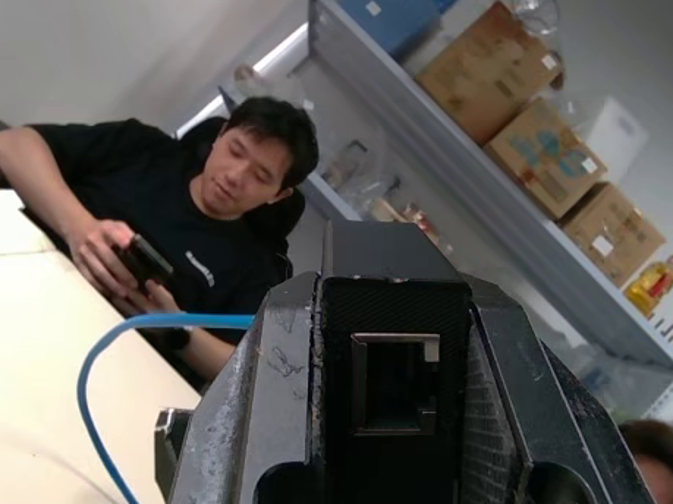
**How far away from the viewer does the spot at pixel (x=27, y=189) sit (inches)?**
34.5

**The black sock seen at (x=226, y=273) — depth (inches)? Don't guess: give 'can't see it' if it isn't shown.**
can't see it

**Point to any box, then give the depth in inches. Don't guess: give 'can't see it' if it isn't shown.**
(x=554, y=158), 57.0 inches

**Locate a black shirt with one point. Don't guess: give 'can't see it' if it isn't shown.**
(x=178, y=221)

